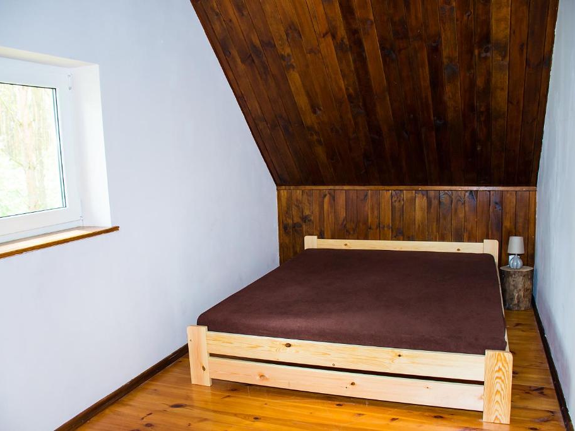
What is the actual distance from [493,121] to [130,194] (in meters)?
2.46

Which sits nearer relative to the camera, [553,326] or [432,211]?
[553,326]

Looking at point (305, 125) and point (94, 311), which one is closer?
point (94, 311)

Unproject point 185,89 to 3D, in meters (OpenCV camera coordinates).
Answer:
(-0.63, -0.78, 3.28)

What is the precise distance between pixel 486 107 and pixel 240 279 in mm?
2143

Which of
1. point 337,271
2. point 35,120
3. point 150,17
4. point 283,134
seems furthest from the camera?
point 283,134

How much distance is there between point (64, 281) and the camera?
92.7 inches

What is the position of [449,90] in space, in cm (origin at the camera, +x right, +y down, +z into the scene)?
(105, -81, 344)

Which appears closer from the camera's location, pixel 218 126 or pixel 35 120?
pixel 35 120

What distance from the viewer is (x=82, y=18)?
2.46m

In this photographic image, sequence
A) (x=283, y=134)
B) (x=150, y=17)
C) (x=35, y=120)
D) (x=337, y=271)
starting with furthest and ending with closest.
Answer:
1. (x=283, y=134)
2. (x=337, y=271)
3. (x=150, y=17)
4. (x=35, y=120)

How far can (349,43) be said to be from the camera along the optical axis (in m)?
3.25

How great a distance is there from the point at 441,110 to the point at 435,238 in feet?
4.05

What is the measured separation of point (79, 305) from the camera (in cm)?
244

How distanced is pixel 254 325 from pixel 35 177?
1.25m

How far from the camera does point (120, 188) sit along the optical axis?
2.72 m

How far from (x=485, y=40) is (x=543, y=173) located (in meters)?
1.18

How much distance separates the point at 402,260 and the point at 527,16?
173 cm

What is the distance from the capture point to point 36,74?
2431 millimetres

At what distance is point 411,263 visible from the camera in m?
3.66

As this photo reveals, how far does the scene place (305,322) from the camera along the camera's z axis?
8.37 feet

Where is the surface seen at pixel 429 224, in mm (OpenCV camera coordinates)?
(1187, 74, 4409)

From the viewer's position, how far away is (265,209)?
15.1 ft
